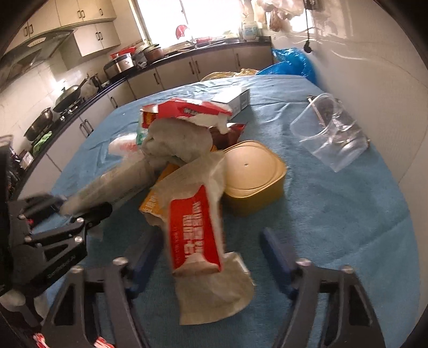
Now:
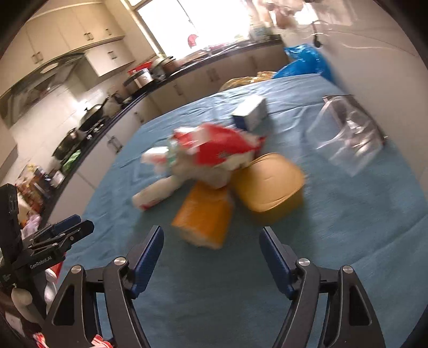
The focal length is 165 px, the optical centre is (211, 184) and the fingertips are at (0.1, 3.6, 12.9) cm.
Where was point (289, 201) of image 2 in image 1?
[269, 190]
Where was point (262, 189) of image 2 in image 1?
[241, 175]
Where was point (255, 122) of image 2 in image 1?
[234, 111]
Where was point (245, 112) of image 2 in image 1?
[226, 100]
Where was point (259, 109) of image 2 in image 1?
[240, 99]
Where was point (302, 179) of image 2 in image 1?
[284, 169]
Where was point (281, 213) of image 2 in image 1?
[260, 201]
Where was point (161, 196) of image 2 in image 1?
[127, 178]
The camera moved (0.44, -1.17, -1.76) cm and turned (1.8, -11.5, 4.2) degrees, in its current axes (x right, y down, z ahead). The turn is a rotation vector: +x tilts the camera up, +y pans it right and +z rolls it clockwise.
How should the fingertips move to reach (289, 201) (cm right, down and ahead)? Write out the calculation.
Match in image 1: (269, 190)
Lens distortion: too large to triangulate
Depth by eye ≈ 13.9 cm
Right of the camera ≈ 7.2 cm
Down from the camera ≈ 1.5 cm
From the fingertips = (right, down, depth) - fingertips = (7.2, 1.5, 13.9) - (0.1, 3.6, 12.9) = (7.1, -2.1, 1.0) cm
Between the fingers? no
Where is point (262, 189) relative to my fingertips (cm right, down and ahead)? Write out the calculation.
Match in image 1: (241, 175)
Lens distortion: too large to triangulate
Depth by eye ≈ 15.1 cm
Right of the camera ≈ 4.9 cm
Down from the camera ≈ 0.5 cm
From the fingertips = (right, down, depth) - fingertips = (4.9, 0.5, 15.1) - (0.1, 3.6, 12.9) = (4.8, -3.1, 2.2) cm
Between the fingers? no
